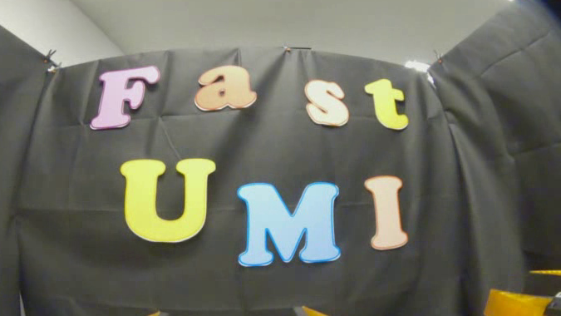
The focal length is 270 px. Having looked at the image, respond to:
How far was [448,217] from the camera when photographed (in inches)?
33.37

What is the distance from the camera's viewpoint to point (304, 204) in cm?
94.6

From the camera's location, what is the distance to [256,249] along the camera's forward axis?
877mm

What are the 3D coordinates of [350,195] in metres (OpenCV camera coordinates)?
(0.266, 0.149, 0.968)

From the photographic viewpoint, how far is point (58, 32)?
133.3 centimetres

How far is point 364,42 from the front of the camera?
2.434 m

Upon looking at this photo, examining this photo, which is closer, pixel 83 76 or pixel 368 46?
pixel 83 76

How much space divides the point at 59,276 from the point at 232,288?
0.710m

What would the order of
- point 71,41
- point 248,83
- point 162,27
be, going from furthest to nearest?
point 162,27 > point 71,41 > point 248,83

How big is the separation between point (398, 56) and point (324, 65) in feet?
6.406

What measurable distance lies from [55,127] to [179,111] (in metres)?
0.597

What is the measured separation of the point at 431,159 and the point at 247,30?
219.1 cm

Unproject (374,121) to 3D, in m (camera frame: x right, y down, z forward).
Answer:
(0.402, -0.183, 1.077)

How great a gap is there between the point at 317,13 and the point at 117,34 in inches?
78.14

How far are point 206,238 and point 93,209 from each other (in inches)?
18.12

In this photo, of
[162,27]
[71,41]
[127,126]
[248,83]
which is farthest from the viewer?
[162,27]

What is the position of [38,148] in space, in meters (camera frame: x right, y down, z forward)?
(-1.034, -0.105, 0.803)

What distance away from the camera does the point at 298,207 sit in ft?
3.082

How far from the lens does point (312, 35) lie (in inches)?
95.44

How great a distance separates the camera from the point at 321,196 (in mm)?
962

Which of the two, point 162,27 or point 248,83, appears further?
point 162,27

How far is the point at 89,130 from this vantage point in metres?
0.902

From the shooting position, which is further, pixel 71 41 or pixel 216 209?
pixel 71 41
